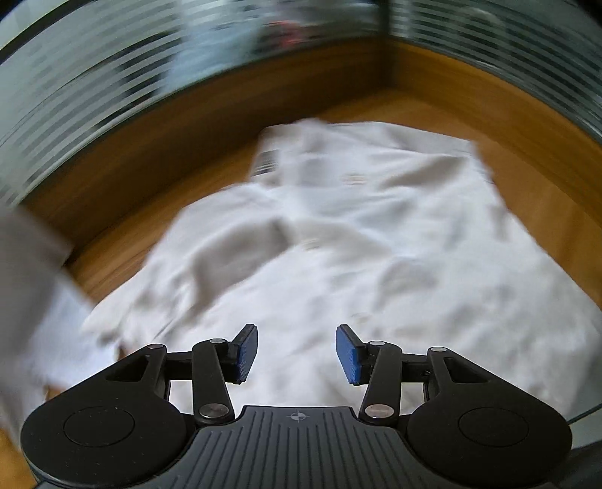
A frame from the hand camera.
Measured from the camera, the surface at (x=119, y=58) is 24 centimetres away.
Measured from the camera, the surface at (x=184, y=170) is 41 centimetres away.
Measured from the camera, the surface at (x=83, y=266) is 33 centimetres away.
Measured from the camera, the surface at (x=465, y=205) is 31 centimetres away.
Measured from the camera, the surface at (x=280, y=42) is 36 centimetres away.
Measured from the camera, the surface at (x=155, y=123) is 33 centimetres away.
